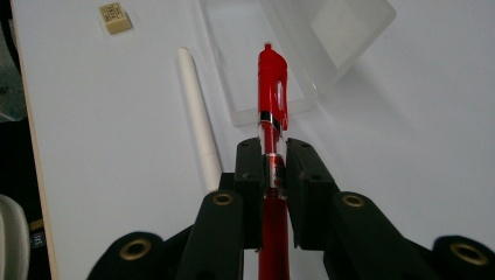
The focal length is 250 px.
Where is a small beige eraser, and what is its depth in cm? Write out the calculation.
Pixel: (116, 20)
Opposite edges: (104, 21), (125, 14)
Size in pixels = √((125 − 104)² + (21 − 14)²) = 22 px
Physical size ≈ 2.2 cm
Depth = focal length × physical size ÷ size in pixels = 250 × 2.2 ÷ 22 = 25.0 cm
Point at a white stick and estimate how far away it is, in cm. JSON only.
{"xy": [201, 130], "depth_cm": 19.8}
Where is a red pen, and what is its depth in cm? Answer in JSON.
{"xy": [272, 64], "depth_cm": 12.0}
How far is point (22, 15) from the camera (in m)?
0.281
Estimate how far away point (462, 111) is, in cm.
21.4
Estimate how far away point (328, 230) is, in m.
0.072
